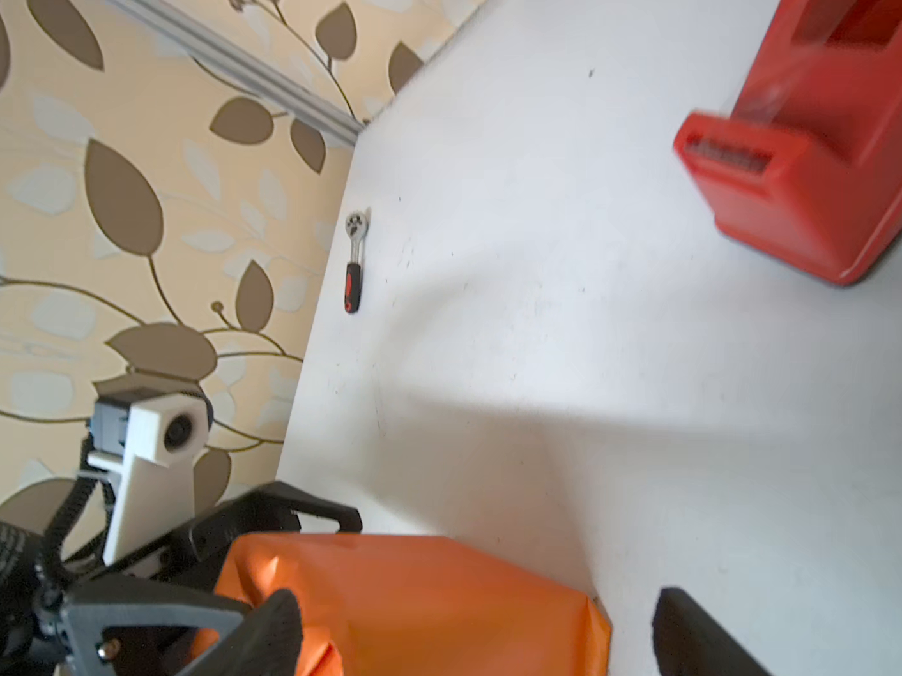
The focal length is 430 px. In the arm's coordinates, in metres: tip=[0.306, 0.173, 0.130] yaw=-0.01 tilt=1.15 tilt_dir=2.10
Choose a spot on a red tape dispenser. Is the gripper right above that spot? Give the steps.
Red tape dispenser: at (882, 83)
Where the gripper would land: (714, 595)
Gap right in the picture ≈ 0.098 m
Gap up in the picture ≈ 0.123 m
Picture right, in the arm's axes = (cos(yaw), sin(yaw)) = (cos(-0.01), sin(-0.01)) = (1.000, -0.010)
Picture up, in the arm's axes = (-sin(yaw), cos(yaw)) = (0.010, 1.000)
Move = gap right * picture right + gap up * picture up = 0.098 * (1.000, -0.010) + 0.123 * (0.010, 1.000) = (0.099, 0.122) m
Target = tip + move = (0.306, 0.173) + (0.099, 0.122) = (0.405, 0.295) m
Length of the move = sqrt(0.099^2 + 0.122^2) = 0.157 m
Lined up (within 0.02 m)? 0.157 >= 0.02, so no
